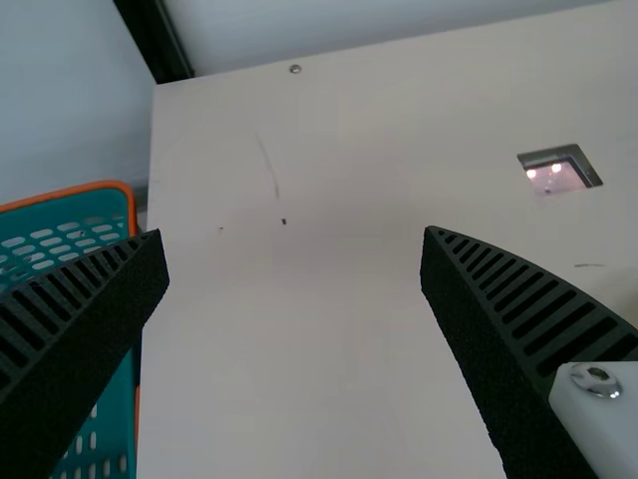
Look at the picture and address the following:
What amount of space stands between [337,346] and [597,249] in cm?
23.1

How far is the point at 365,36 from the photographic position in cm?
49.5

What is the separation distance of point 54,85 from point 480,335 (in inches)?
22.48

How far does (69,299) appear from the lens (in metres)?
0.092

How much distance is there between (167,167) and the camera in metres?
0.396

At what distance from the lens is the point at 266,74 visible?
451mm

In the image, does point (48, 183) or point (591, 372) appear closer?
point (591, 372)

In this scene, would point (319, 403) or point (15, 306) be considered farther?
point (319, 403)

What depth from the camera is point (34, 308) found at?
0.283 feet

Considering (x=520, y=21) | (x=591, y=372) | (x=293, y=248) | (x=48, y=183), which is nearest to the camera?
(x=591, y=372)

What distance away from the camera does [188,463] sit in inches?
10.63

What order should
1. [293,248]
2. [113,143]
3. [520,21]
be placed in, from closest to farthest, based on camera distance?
1. [293,248]
2. [520,21]
3. [113,143]

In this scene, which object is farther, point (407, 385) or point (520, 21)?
point (520, 21)

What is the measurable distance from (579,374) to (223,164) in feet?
1.211

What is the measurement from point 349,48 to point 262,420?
0.446 meters

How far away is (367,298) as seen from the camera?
31.6 cm

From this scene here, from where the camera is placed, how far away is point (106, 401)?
19.56 inches

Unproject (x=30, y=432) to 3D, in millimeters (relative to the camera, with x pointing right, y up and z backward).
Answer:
(-54, -37, -71)

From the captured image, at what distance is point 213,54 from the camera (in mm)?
477

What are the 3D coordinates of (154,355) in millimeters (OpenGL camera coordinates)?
(-131, -97, -307)

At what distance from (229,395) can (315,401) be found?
64mm

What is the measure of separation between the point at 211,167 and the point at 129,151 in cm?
28.0

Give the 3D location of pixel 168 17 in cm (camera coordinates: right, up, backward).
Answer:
(-16.3, 23.5, -41.9)
